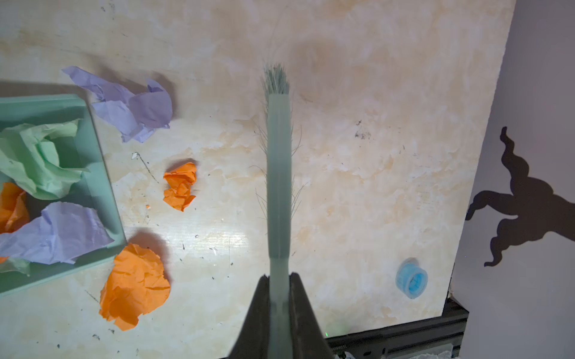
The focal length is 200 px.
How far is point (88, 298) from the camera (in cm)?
20.5
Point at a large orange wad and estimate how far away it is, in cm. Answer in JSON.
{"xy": [134, 285], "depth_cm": 20.4}
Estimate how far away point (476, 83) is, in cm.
33.1
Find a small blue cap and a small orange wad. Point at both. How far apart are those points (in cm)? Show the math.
Small blue cap: at (411, 278), depth ~ 32.9 cm
Small orange wad: at (180, 186), depth ~ 20.5 cm
Gap across the image ~ 35.1 cm
Depth gap = 32.9 - 20.5 = 12.4 cm
Total distance = sqrt(gap across the image**2 + depth gap**2) = sqrt(35.1**2 + 12.4**2) = 37.2 cm
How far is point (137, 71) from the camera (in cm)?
19.0
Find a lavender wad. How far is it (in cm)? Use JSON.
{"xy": [130, 108], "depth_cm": 16.6}
